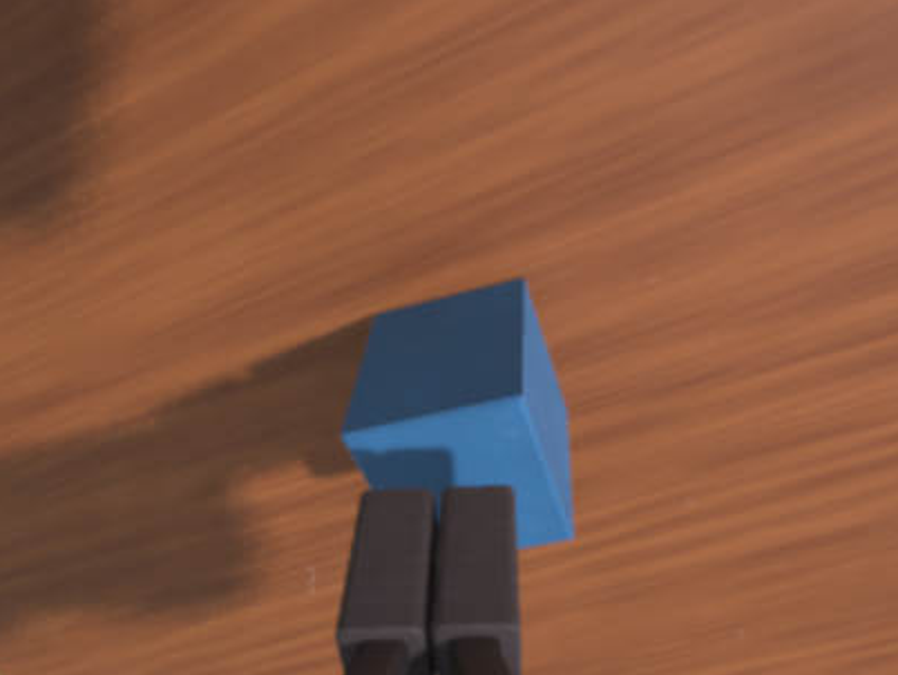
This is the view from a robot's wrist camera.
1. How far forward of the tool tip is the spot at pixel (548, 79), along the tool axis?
Approximately 0.05m.
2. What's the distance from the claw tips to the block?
Approximately 0.02m.
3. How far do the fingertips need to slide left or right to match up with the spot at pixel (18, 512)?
Left 0.11m.
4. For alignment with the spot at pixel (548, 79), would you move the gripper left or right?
Right.
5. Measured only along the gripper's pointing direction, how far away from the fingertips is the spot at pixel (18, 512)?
Approximately 0.05m.
